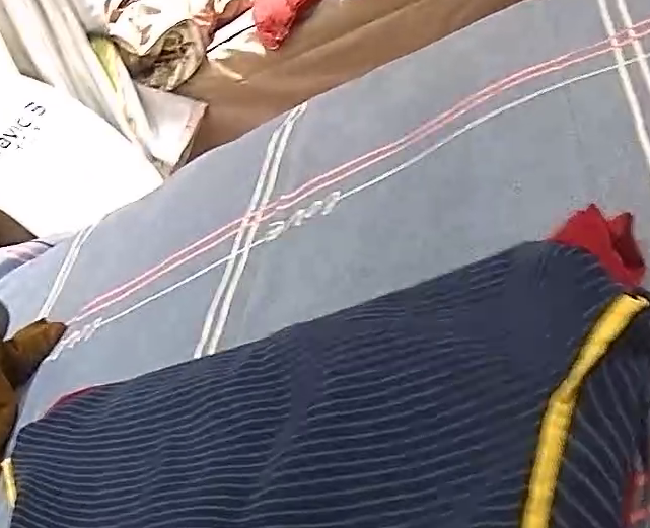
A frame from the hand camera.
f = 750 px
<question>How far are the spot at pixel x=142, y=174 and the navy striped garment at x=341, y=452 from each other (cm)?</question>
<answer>113.9 cm.</answer>
